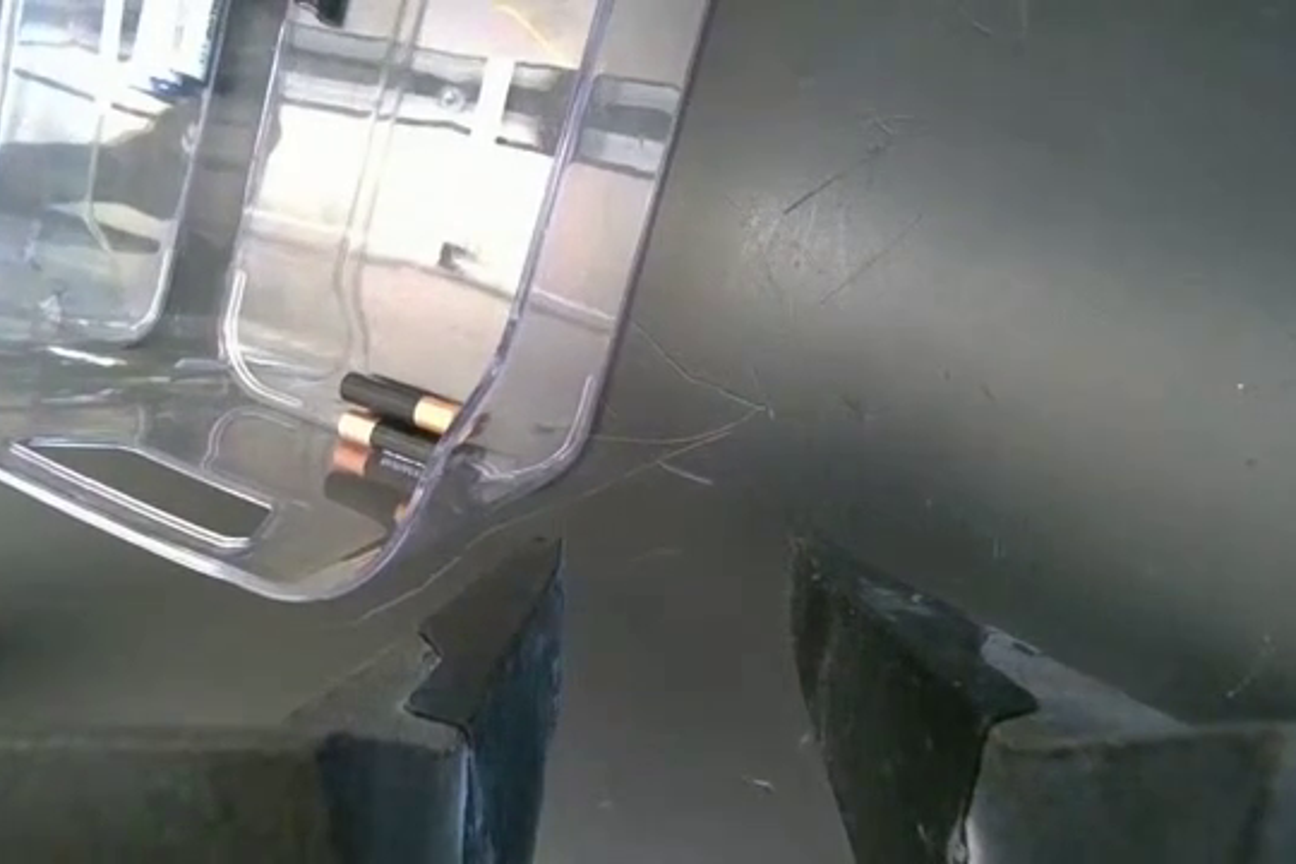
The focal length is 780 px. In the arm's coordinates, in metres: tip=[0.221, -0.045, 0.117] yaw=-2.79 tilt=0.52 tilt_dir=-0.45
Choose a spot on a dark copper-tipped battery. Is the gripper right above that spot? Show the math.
Dark copper-tipped battery: at (378, 394)
Going straight down, the gripper lands at: (786, 502)
Offset right in the image ≈ -0.127 m
Offset up in the image ≈ 0.033 m
Image right, in the arm's axes = (cos(yaw), sin(yaw)) = (cos(-2.79), sin(-2.79)) = (-0.939, -0.344)
Image up, in the arm's axes = (-sin(yaw), cos(yaw)) = (0.344, -0.939)
Move = offset right × image right + offset up × image up = -0.127 × (-0.939, -0.344) + 0.033 × (0.344, -0.939) = (0.131, 0.013) m
Goal = tip + move = (0.221, -0.045) + (0.131, 0.013) = (0.352, -0.032) m
Length of the move = √(0.131² + 0.013²) = 0.132 m
Lined up (within 0.02 m)? 0.132 ≥ 0.02, so no
